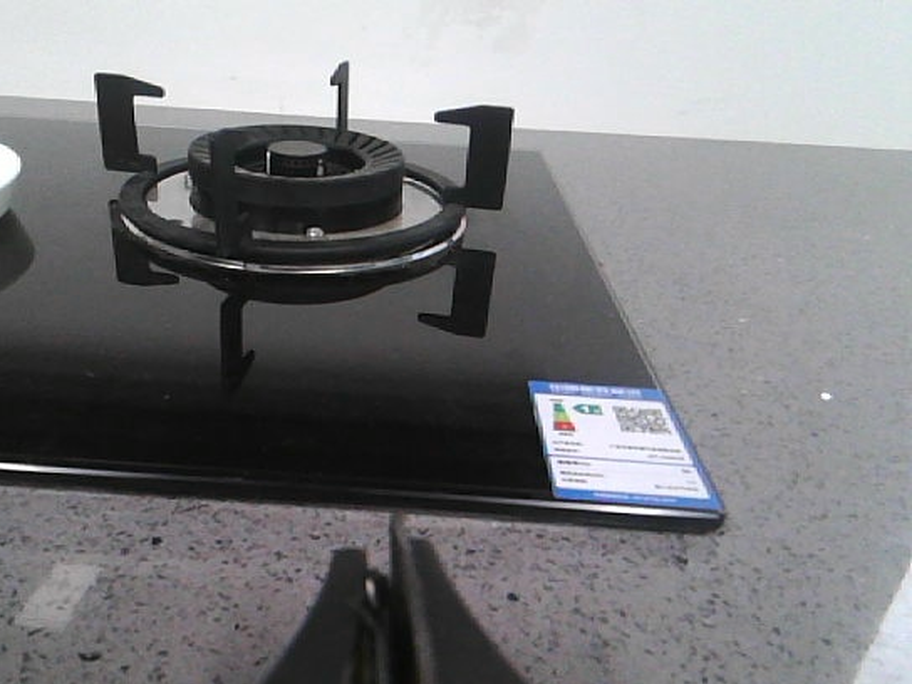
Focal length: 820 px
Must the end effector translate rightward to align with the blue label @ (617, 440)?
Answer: Yes
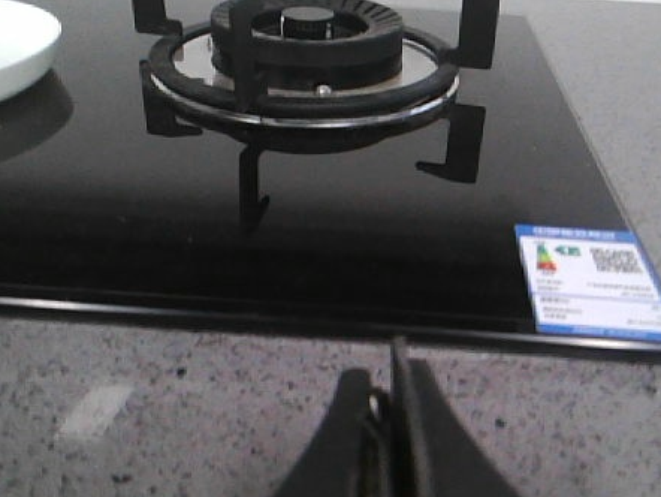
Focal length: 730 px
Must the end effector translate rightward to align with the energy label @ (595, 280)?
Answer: Yes
